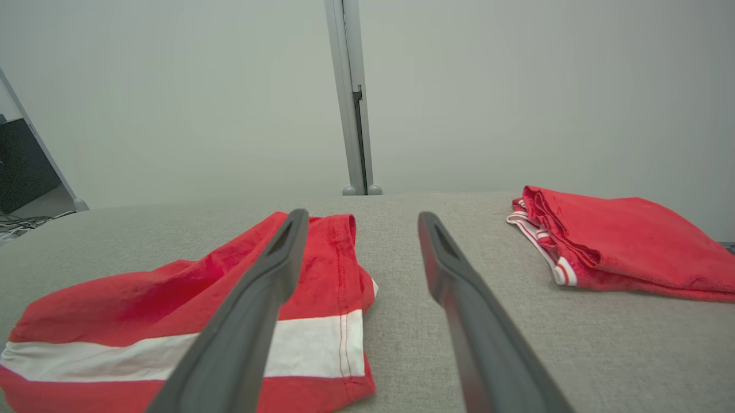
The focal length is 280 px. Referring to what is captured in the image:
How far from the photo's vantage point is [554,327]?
22.6cm

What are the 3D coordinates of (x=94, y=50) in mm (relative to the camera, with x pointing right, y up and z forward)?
(-704, 397, 690)

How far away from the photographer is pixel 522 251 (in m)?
0.308

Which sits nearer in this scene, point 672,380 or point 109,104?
point 672,380

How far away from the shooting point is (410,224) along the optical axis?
14.73 inches

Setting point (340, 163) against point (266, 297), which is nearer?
point (266, 297)

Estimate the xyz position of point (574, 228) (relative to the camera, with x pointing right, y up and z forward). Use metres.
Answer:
(0.223, -0.027, 0.295)

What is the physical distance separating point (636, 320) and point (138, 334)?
397 mm

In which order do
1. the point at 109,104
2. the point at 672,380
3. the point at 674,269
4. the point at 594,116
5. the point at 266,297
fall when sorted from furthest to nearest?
the point at 109,104 > the point at 594,116 > the point at 674,269 > the point at 672,380 > the point at 266,297

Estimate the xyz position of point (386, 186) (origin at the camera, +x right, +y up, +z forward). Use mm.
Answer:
(56, 49, 775)

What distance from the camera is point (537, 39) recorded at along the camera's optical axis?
0.565 m

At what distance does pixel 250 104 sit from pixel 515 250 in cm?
67.9

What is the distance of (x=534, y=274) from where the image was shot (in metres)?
0.278

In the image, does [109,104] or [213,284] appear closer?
[213,284]

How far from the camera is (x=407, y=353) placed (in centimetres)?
21.8

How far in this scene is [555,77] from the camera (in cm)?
59.3

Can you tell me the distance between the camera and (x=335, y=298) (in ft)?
0.670

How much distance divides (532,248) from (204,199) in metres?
0.887

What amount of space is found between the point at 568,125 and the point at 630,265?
20.37 inches

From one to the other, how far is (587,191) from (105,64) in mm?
1291

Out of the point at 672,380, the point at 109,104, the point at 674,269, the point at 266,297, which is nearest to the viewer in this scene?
the point at 266,297

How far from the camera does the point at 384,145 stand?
720 mm

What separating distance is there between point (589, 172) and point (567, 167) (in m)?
0.058
